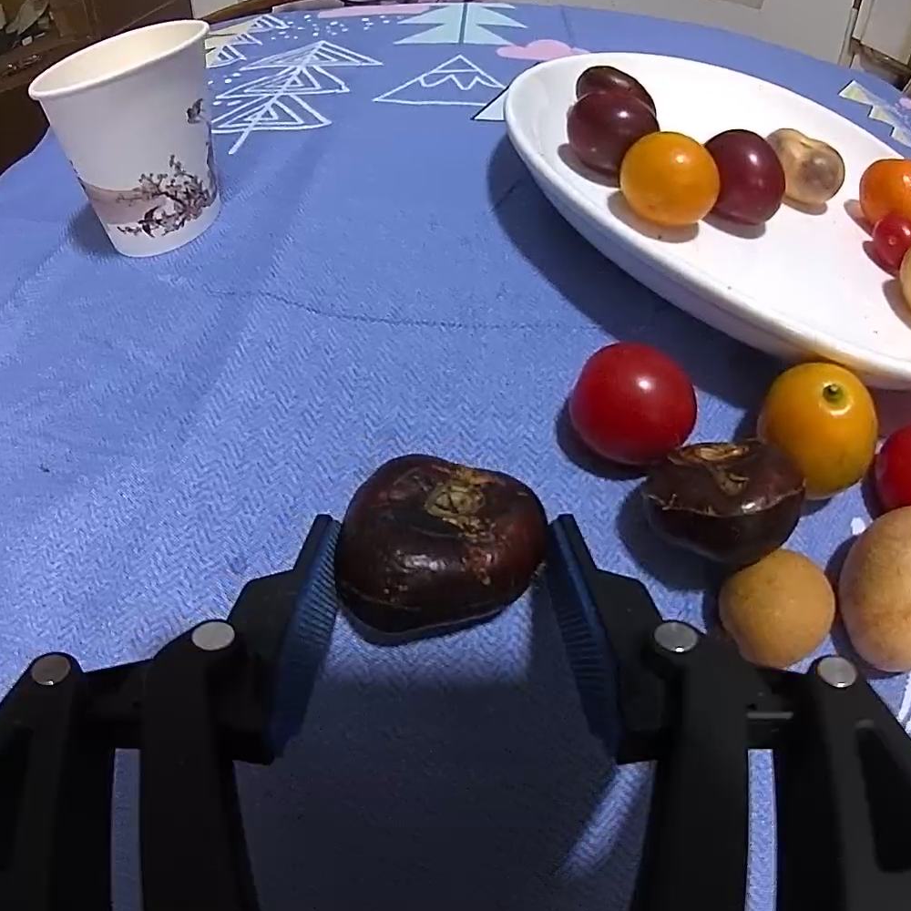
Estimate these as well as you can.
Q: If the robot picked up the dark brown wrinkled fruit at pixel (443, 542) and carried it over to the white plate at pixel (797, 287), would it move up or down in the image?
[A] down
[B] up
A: B
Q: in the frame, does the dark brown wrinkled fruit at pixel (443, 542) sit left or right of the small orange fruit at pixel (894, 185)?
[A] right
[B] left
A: B
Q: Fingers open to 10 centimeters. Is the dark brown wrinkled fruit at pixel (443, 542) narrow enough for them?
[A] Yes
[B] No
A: A
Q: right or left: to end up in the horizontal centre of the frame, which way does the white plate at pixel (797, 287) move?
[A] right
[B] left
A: B
